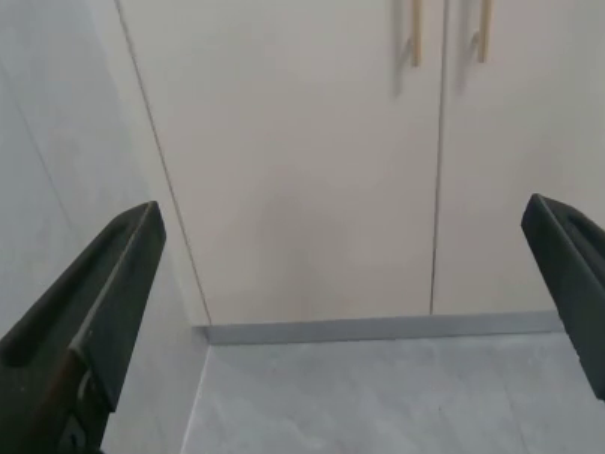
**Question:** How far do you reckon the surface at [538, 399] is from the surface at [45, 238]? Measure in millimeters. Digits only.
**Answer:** 797

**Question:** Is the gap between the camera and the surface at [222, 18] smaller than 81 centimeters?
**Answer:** yes

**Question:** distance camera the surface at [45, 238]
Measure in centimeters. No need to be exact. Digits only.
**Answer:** 53

